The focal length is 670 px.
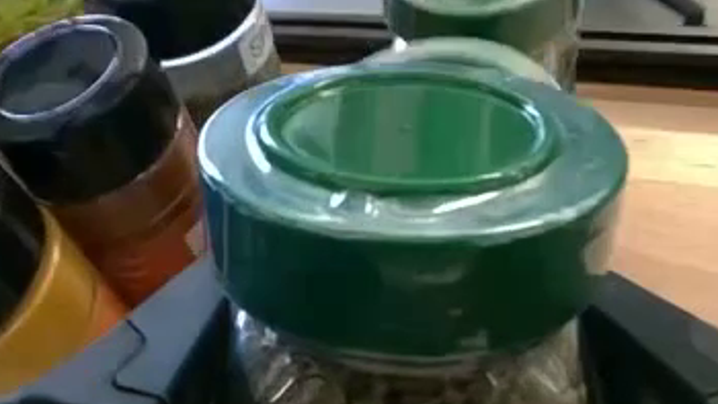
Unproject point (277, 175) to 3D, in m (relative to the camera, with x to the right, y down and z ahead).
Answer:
(-0.009, -0.003, 0.070)

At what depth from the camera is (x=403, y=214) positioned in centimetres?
6.4

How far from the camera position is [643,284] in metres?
0.211

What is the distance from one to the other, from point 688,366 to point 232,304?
49 mm

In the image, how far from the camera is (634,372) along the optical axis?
71 mm

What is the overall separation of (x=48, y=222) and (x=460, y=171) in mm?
100

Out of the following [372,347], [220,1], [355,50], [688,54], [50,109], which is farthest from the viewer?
[355,50]

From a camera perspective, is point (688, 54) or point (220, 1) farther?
point (688, 54)

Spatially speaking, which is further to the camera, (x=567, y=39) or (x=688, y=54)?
(x=688, y=54)

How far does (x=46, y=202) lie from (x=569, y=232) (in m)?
0.125

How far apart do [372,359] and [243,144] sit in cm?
2.7

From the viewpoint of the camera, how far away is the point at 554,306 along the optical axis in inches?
2.65

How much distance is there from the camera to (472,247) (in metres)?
0.061

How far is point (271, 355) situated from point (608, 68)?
0.291m

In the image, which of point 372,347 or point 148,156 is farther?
point 148,156

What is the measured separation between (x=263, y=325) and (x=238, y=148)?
0.064ft

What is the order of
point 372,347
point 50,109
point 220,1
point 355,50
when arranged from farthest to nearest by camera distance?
1. point 355,50
2. point 220,1
3. point 50,109
4. point 372,347

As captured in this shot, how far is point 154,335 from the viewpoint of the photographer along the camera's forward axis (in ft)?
0.234

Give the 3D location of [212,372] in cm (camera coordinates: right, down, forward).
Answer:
(-1.6, 1.8, 7.3)

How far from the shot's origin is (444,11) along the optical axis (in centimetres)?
13.6

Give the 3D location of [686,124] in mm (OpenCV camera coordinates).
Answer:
(146, -35, 301)

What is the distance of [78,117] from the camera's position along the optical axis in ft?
0.453

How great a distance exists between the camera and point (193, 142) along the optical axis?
0.171 metres
